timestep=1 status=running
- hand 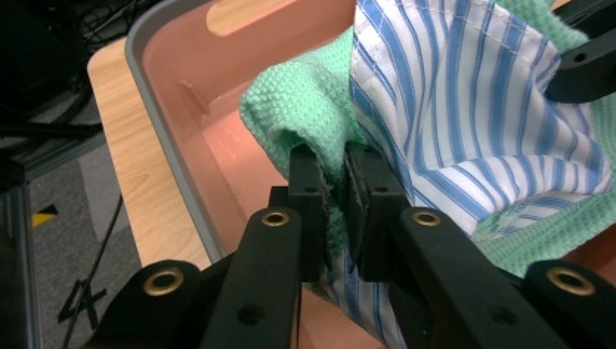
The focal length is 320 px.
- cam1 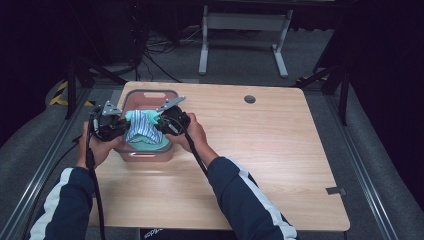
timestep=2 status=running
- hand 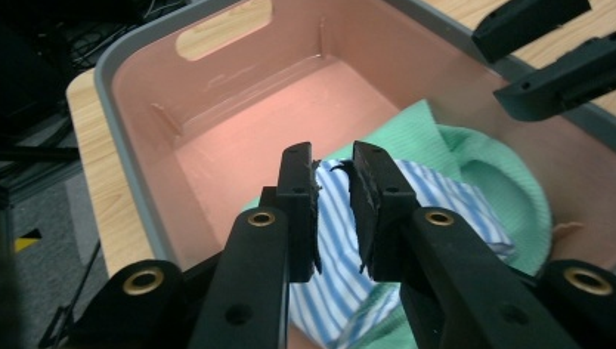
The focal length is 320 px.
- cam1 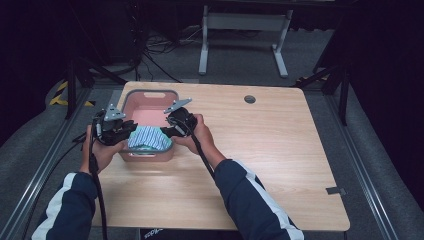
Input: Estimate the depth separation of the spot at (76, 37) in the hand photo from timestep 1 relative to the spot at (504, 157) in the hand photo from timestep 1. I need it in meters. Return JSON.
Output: {"estimate_m": 1.227}
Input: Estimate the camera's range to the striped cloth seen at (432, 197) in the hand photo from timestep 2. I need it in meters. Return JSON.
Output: {"estimate_m": 0.189}
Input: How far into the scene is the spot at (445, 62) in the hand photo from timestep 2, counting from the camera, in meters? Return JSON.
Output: {"estimate_m": 0.198}
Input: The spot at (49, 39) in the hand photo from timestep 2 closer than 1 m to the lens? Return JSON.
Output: {"estimate": false}
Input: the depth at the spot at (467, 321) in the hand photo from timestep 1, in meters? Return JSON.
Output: {"estimate_m": 0.048}
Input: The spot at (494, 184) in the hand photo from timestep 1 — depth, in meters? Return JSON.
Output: {"estimate_m": 0.104}
